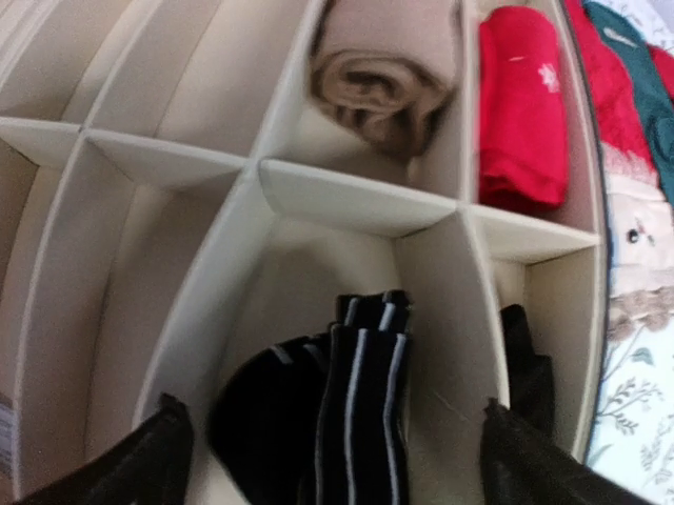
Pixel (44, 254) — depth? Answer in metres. roughly 0.080 m
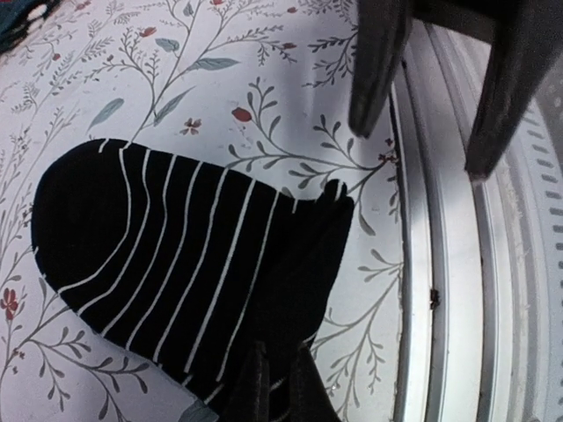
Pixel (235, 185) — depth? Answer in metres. roughly 0.117 m
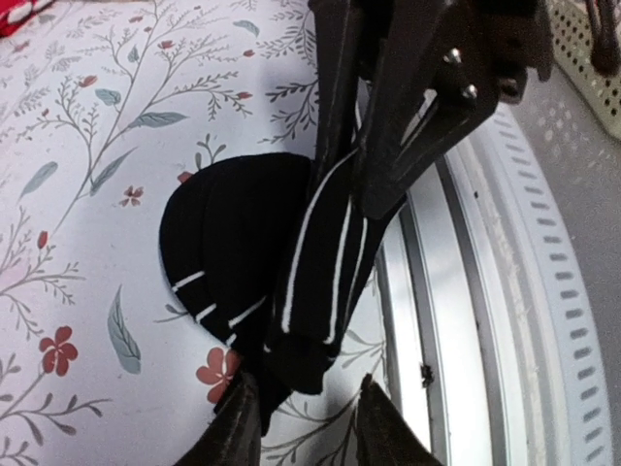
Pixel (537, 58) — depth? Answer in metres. roughly 0.092 m
